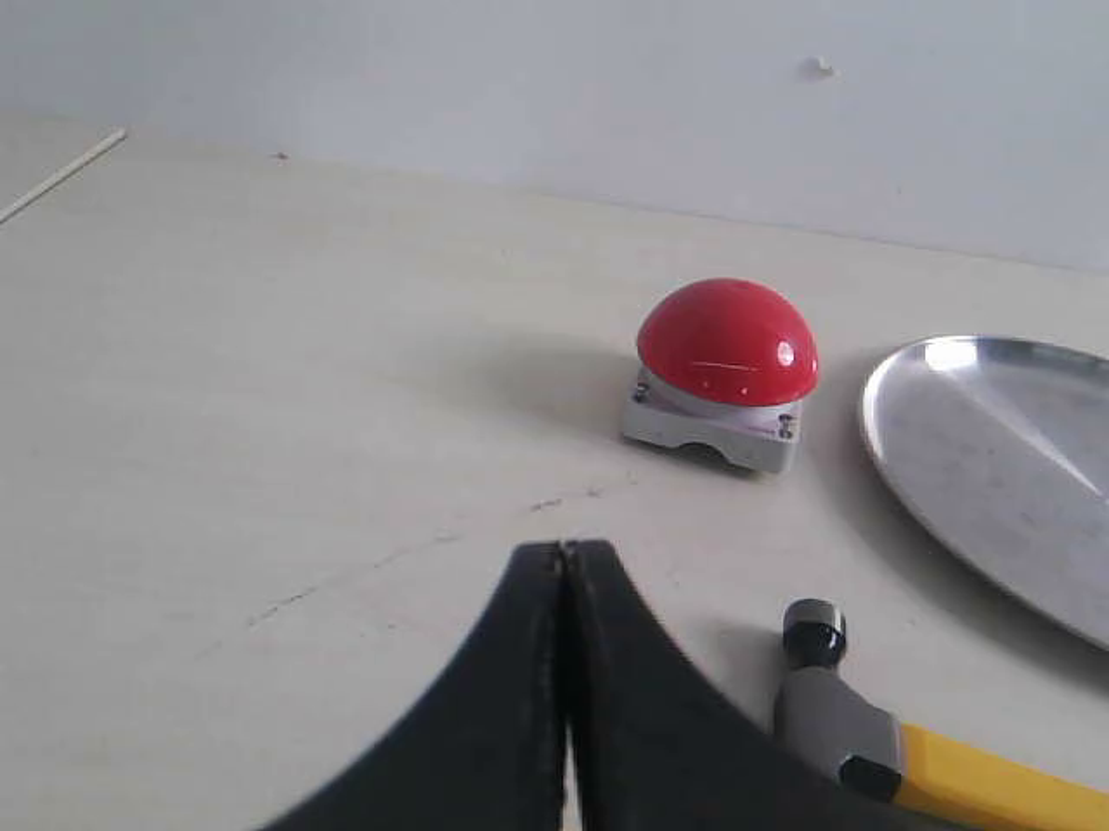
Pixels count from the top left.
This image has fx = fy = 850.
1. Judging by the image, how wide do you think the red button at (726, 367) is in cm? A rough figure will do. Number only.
9
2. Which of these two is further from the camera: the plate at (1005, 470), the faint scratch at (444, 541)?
plate
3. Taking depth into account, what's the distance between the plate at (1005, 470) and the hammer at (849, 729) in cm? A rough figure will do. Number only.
24
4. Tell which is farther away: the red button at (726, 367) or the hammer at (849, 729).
red button
